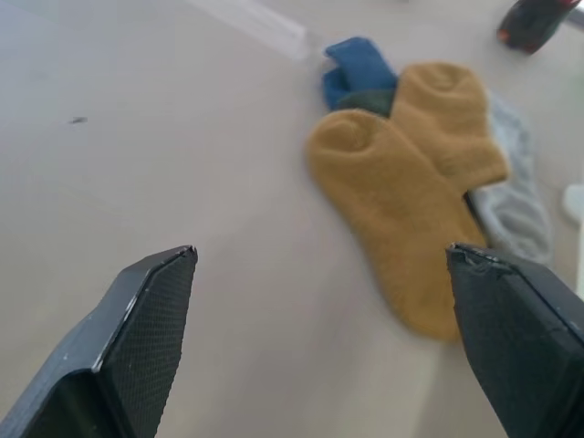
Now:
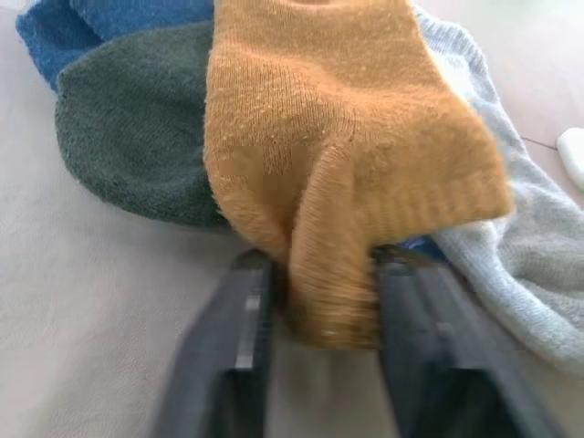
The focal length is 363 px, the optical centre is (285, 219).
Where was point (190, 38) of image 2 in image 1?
[385, 96]
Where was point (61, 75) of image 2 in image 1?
[342, 101]
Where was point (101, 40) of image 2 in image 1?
[349, 89]
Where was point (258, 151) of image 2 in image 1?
[405, 141]
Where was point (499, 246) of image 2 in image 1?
[489, 206]
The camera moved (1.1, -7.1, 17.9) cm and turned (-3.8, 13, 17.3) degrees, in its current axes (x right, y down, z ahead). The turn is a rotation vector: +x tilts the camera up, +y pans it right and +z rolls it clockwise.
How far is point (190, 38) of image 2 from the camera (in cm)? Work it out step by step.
Same point in image 1: (385, 96)
Lens distortion: small
With the camera's turn undone = (385, 96) rotated by (3.8, -13, -17.3) degrees = (259, 60)
Disparity in x = 259 − 190 = 69 px
Pixels from centre = 259 − 285 = -26 px
Depth = (focal length × move right − pixels from centre × move ahead) / disparity = (363 × 1.1 − (-26) × 17.9) / 69 = (399.3 − (-465.4)) / 69 = 864.7 / 69 = 12.5 cm
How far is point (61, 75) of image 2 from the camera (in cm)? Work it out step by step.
Same point in image 1: (342, 101)
Lens distortion: small
With the camera's turn undone = (342, 101) rotated by (3.8, -13, -17.3) degrees = (218, 74)
Disparity in x = 218 − 61 = 157 px
Pixels from centre = 218 − 285 = -67 px
Depth = (focal length × move right − pixels from centre × move ahead) / disparity = (363 × 1.1 − (-67) × 17.9) / 157 = (399.3 − (-1199.3)) / 157 = 1598.6 / 157 = 10.2 cm
